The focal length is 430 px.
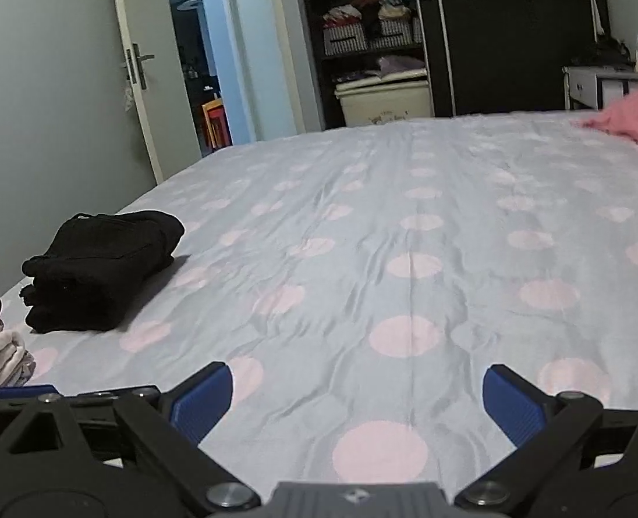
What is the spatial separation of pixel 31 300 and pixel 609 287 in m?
0.838

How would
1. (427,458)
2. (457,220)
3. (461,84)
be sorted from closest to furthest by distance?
(427,458)
(457,220)
(461,84)

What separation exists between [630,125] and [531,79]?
1379 millimetres

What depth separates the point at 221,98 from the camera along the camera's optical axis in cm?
380.2

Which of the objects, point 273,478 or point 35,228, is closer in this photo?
point 273,478

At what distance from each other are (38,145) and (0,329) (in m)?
1.569

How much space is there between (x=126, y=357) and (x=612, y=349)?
546 mm

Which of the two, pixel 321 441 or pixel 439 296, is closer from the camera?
pixel 321 441

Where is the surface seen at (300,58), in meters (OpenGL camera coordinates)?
(-0.132, 1.203, -2.419)

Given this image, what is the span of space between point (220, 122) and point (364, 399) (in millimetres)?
4039

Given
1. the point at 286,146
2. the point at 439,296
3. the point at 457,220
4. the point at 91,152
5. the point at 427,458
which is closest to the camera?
the point at 427,458

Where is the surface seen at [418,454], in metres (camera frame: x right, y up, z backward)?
(0.074, -0.151, -0.304)

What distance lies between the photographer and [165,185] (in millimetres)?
1389

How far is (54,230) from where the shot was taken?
1756mm

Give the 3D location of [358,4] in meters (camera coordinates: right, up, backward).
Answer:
(0.230, 1.680, -2.514)

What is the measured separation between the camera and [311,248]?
68.5 centimetres

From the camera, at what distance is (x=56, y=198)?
1761mm

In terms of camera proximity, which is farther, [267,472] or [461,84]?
[461,84]

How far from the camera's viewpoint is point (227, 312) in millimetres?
551

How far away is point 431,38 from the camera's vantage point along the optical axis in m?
2.226

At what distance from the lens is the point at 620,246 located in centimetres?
50.4

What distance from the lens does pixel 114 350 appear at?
51.5cm

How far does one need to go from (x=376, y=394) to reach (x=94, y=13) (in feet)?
7.903
